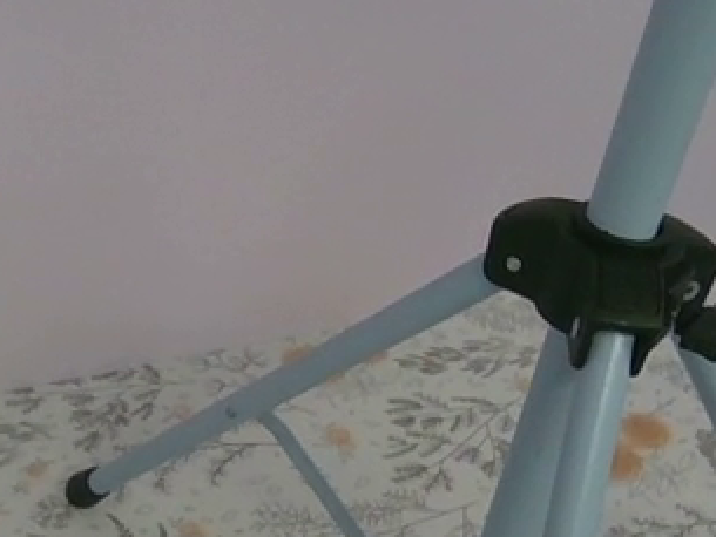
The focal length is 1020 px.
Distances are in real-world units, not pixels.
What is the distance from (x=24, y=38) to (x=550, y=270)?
0.976ft

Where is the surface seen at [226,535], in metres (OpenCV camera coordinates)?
(-0.069, 0.139, 0.518)

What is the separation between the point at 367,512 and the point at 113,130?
0.244m

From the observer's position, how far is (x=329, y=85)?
57.7 cm

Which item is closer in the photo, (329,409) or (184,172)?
(184,172)

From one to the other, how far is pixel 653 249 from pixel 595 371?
3.6cm

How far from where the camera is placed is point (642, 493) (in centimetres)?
59.7

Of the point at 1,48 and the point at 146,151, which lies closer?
the point at 1,48

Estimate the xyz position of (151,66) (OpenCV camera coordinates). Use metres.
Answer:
(-0.106, -0.102, 0.516)

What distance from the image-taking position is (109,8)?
48.8 cm

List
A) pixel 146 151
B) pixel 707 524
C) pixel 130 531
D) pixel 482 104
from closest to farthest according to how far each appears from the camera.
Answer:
1. pixel 130 531
2. pixel 146 151
3. pixel 707 524
4. pixel 482 104

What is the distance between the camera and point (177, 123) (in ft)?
1.778

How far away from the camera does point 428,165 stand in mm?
645

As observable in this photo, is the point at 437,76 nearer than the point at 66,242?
No

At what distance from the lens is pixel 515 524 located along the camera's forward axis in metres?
0.342

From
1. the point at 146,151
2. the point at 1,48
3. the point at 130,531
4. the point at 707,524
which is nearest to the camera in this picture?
the point at 1,48

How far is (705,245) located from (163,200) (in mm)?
334

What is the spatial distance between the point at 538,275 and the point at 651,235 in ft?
0.101

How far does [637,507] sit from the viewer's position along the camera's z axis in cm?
58.7

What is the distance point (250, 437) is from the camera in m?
0.583

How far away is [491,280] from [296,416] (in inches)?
12.40

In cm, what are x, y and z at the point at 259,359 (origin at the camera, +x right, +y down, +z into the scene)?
(-6.4, 5.8, 64.4)

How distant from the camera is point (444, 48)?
602 mm
